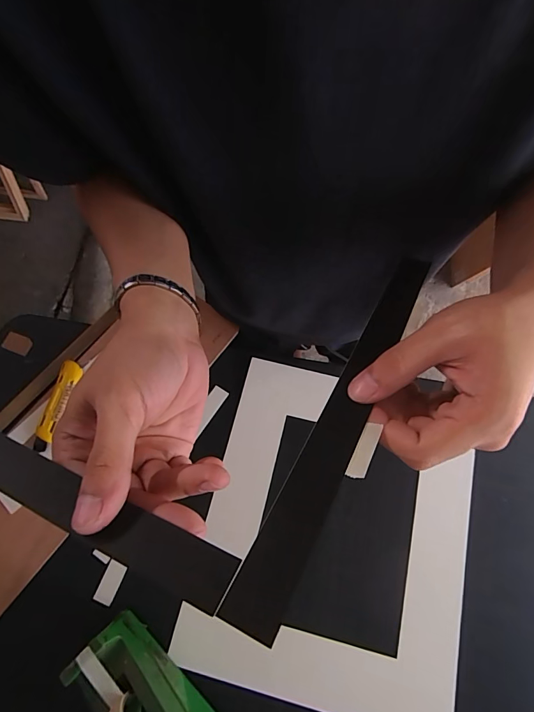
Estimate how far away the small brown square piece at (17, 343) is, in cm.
65.1
